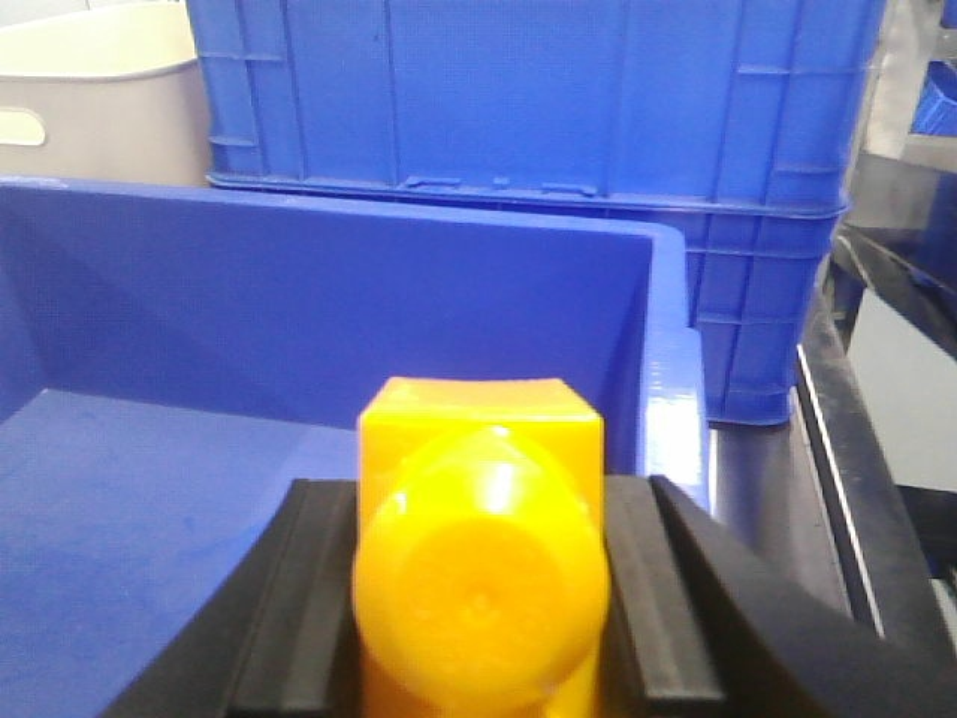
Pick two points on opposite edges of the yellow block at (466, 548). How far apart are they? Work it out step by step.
True size ≈ 2.8 cm
Edges: (356, 548), (604, 548)
Size in pixels = 604 − 356 = 248 px
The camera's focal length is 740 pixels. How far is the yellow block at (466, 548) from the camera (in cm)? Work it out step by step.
Depth = focal length × true size / size in pixels = 740 × 2.8 / 248 = 8.4 cm
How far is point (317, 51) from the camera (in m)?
0.46
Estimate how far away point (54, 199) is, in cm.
49.2
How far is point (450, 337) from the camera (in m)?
0.47
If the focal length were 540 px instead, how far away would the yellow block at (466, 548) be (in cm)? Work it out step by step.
Depth = focal length × true size / size in pixels = 540 × 2.8 / 248 = 6.1 cm
